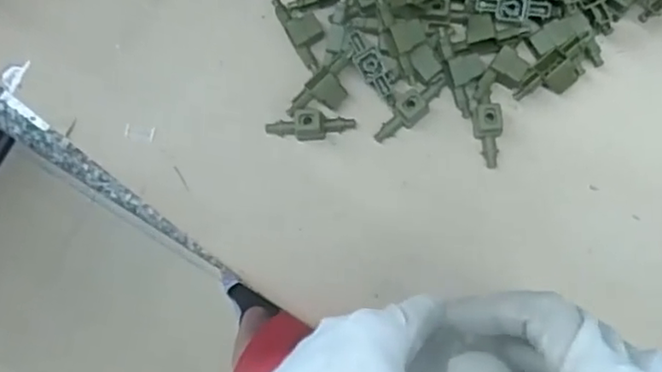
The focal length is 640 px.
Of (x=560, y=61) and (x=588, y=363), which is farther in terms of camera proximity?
(x=560, y=61)

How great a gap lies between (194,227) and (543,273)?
0.883 ft

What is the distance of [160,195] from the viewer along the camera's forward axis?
508mm

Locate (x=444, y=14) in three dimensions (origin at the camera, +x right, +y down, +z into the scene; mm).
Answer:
(85, -129, 481)

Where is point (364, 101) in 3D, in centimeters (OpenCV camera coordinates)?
(2.6, -6.5, 49.7)

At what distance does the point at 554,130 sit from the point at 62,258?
1.03 m

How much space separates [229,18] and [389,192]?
0.19 metres

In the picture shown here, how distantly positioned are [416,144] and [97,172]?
257 millimetres

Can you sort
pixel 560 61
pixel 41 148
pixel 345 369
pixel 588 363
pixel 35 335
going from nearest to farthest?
pixel 588 363 < pixel 345 369 < pixel 560 61 < pixel 41 148 < pixel 35 335

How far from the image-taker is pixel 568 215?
1.552ft

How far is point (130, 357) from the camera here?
3.983ft

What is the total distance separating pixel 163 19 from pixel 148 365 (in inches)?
33.97

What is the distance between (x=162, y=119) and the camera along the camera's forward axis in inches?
20.28

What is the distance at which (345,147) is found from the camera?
495 mm

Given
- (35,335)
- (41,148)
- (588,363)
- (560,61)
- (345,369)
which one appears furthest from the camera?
(35,335)

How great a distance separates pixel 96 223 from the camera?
1246 millimetres

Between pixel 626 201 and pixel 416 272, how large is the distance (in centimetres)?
16.3

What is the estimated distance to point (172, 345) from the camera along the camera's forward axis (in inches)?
48.45

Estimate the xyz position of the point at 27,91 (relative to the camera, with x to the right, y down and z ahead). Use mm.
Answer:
(-251, -78, 529)

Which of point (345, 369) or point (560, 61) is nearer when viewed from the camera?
point (345, 369)

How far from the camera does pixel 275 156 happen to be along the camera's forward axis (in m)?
0.50

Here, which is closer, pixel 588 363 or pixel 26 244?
pixel 588 363

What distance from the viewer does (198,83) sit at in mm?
515
